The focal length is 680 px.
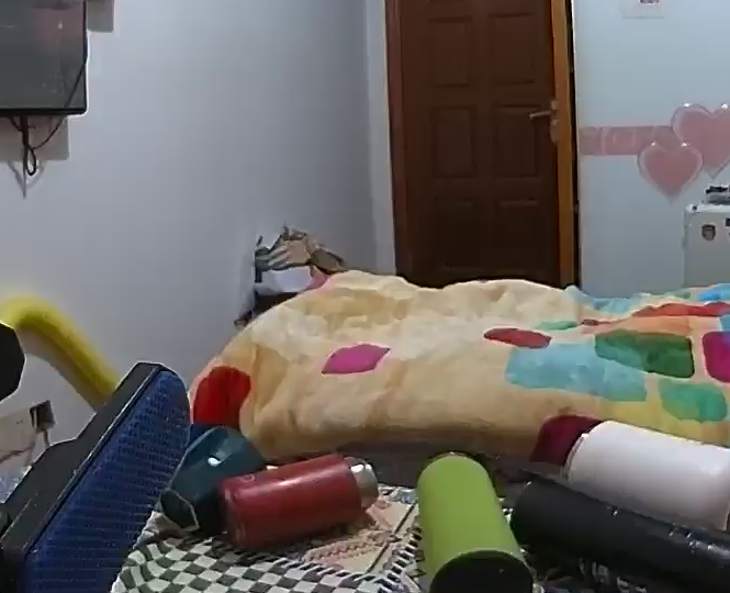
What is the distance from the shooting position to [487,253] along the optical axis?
3.110 metres

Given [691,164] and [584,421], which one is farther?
[691,164]

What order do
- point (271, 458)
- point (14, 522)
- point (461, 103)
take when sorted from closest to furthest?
point (14, 522)
point (271, 458)
point (461, 103)

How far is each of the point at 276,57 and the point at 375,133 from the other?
0.892 meters

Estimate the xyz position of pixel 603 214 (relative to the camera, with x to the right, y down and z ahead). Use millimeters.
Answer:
(836, -278, 2279)

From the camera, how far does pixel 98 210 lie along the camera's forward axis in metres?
1.683

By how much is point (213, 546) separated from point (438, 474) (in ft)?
0.648

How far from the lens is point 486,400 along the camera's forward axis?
805mm

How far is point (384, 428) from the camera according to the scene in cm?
82.7

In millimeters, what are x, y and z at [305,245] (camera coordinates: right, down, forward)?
(-208, -175, 2373)

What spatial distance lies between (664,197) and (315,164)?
54.65 inches

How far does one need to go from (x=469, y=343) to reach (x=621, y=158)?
156.9 cm

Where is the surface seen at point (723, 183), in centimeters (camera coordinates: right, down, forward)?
(121.5, -35.8, 205.9)

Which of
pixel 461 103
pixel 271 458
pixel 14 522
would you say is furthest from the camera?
pixel 461 103

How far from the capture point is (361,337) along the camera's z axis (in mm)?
1047

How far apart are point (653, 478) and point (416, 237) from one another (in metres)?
2.841

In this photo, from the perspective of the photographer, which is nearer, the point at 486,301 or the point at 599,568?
the point at 599,568

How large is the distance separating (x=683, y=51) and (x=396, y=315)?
5.287 feet

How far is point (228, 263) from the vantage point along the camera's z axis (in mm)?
2248

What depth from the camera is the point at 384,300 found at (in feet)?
3.806

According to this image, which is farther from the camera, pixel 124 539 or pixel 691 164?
pixel 691 164

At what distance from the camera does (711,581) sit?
343 millimetres

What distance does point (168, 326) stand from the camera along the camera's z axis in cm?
196.6
